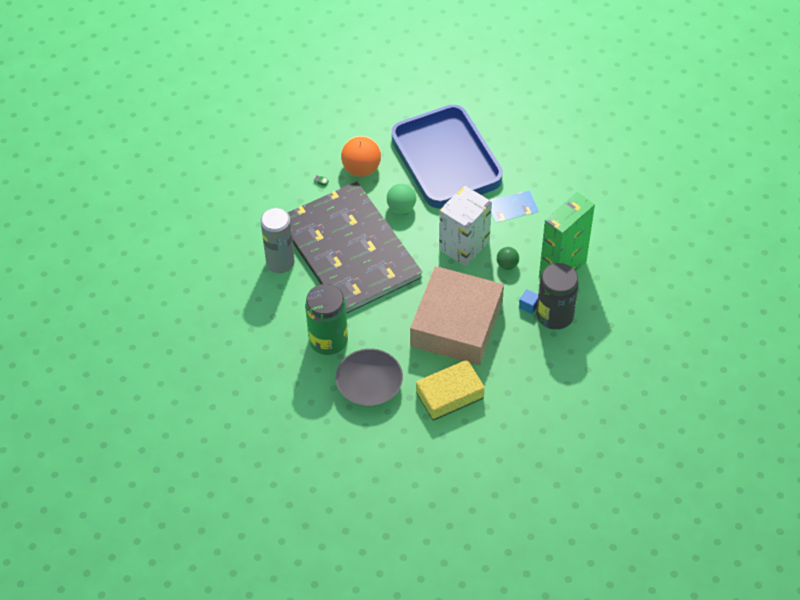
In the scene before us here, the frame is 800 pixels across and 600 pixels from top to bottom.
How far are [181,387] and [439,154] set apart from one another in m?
0.70

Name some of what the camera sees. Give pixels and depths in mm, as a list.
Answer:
- can [277, 240]: 2769 mm
- sponge [450, 390]: 2666 mm

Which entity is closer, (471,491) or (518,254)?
(471,491)

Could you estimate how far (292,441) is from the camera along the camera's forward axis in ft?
8.71

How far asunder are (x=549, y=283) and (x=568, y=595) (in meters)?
0.54

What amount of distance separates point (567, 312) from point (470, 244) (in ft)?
0.73

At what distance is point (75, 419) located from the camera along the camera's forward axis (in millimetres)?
2683

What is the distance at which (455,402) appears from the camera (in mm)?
2658

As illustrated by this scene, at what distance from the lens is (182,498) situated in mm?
2593

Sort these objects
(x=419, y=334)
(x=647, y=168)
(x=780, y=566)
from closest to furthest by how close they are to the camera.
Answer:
(x=780, y=566)
(x=419, y=334)
(x=647, y=168)

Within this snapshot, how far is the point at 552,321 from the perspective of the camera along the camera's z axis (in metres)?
2.75

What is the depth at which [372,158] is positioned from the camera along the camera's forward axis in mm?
2938

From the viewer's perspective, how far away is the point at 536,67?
10.316 feet

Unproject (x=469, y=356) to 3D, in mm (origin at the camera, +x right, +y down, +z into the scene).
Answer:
(122, 99, 2723)

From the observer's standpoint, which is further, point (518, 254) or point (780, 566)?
point (518, 254)

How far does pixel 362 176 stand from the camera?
296.7cm

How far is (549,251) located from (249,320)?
21.70 inches

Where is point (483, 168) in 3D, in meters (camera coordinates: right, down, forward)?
(0.161, -0.253, 2.990)
